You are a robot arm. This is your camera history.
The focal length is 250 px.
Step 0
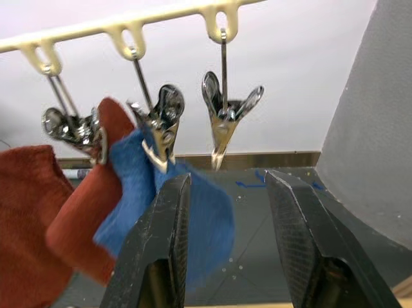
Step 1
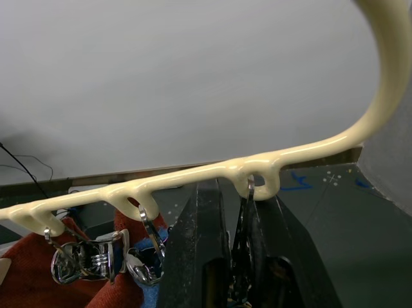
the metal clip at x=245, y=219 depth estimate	8 cm
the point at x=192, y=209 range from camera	7 cm
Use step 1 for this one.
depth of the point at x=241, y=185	8 cm
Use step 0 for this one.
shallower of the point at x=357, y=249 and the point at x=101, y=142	The point at x=357, y=249
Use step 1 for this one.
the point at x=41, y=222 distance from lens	10 cm
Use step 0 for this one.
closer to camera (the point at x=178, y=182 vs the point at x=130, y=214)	The point at x=178, y=182
